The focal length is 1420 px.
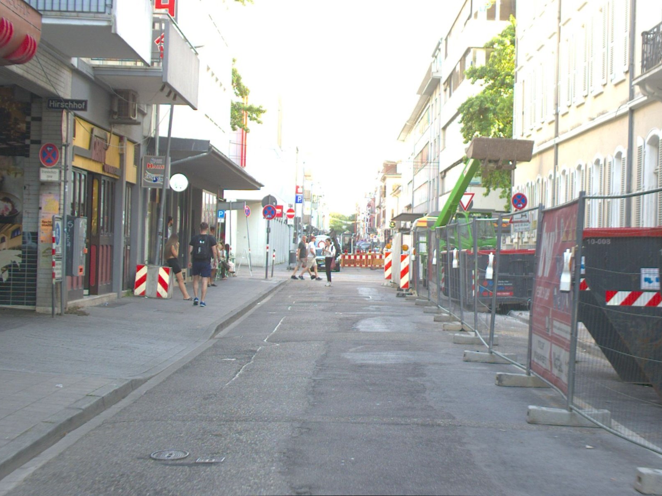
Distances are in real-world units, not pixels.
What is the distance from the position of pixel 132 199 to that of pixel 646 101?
12.1m

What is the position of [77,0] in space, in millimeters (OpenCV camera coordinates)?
(-3717, -3619, 20879)

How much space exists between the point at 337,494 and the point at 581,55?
3698 cm

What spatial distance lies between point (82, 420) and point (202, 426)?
988mm

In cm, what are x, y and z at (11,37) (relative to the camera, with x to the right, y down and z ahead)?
(-406, -266, 1808)

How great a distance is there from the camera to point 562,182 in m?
46.9

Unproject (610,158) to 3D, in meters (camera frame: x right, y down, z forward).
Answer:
(7.48, -2.40, 37.89)

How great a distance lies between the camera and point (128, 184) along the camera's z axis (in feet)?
103

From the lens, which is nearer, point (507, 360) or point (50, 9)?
point (507, 360)

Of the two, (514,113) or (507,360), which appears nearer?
(507,360)

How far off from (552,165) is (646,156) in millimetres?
16098

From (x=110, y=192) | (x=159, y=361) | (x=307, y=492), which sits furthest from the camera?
(x=110, y=192)

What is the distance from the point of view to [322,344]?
22.9 metres

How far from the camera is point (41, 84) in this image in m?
22.0

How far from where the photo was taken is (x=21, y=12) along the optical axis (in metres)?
18.3

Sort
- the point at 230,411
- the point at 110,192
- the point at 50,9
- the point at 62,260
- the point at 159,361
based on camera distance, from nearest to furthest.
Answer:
the point at 230,411 → the point at 159,361 → the point at 50,9 → the point at 62,260 → the point at 110,192

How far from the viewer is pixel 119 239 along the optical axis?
100 feet

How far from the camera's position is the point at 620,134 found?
1436 inches

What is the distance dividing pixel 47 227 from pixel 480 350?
8148 millimetres

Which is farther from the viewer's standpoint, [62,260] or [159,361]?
[62,260]

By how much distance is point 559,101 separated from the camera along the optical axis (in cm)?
4793

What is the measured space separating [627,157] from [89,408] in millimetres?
24979

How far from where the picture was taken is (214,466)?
9.79 metres
